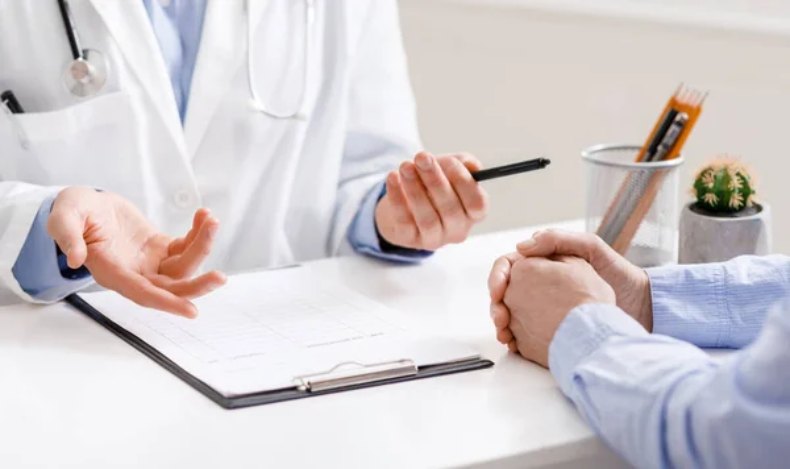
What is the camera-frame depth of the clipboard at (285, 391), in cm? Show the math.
Edge pixels: (63, 299), (493, 364)
Physical size parallel to the image plane ≈ 37.9 cm
Apparent size = √((493 - 63)² + (364 - 299)²) = 435 px
Focal length ≈ 1940 px
Distance from the camera = focal length × physical size / apparent size = 1940 × 37.9 / 435 = 169.0 cm
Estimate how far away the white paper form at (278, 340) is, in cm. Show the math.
Edge pixels: (77, 295), (481, 357)
Physical size parallel to the image plane ≈ 37.8 cm
Apparent size = √((481 - 77)² + (357 - 295)²) = 409 px
Distance from the camera = focal length × physical size / apparent size = 1940 × 37.8 / 409 = 179.3 cm
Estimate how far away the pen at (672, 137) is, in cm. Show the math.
Edge pixels: (685, 113), (655, 161)
Physical size parallel to the image plane ≈ 5.9 cm
Apparent size = √((685 - 655)² + (161 - 113)²) = 57 px
Distance from the camera = focal length × physical size / apparent size = 1940 × 5.9 / 57 = 200.8 cm
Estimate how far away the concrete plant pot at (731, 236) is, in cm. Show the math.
Edge pixels: (679, 233), (771, 233)
Physical size parallel to the image plane ≈ 9.4 cm
Apparent size = 771 - 679 = 92 px
Distance from the camera = focal length × physical size / apparent size = 1940 × 9.4 / 92 = 198.2 cm
